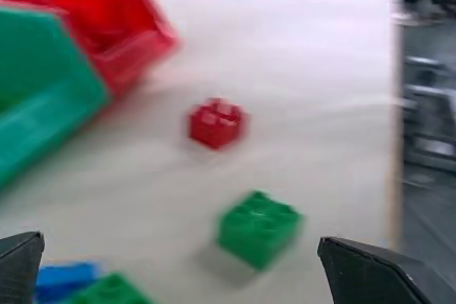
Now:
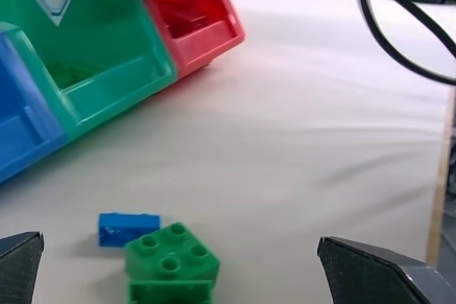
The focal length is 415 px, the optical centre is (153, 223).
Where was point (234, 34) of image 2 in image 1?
[167, 44]
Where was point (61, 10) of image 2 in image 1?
out of view
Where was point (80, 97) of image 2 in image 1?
[0, 138]
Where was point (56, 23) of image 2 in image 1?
out of view
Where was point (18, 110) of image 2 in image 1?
out of view
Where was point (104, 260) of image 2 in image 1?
out of view
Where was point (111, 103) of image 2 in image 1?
[37, 139]
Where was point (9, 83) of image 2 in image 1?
out of view
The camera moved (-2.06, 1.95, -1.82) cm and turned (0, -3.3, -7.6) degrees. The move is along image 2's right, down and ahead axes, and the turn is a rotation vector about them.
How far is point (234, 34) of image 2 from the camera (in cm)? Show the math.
Match in image 1: (167, 44)
Lens distortion: small
Corrected for the turn = (167, 44) rotated by (0, 3.3, 7.6) degrees = (215, 48)
Disparity in x = 215 - 234 = -19 px
Pixels from centre = 215 - 153 = 62 px
Depth = (focal length × move right - pixels from centre × move ahead) / disparity = (415 × (-2.06) - 62 × (-1.82)) / (-19) = (-854.9 - (-112.84)) / (-19) = -742.06 / (-19) = 39.1 cm
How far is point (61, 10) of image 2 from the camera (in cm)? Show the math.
Match in image 1: out of view, so can't triangulate
Depth by eye ≈ 33.4 cm
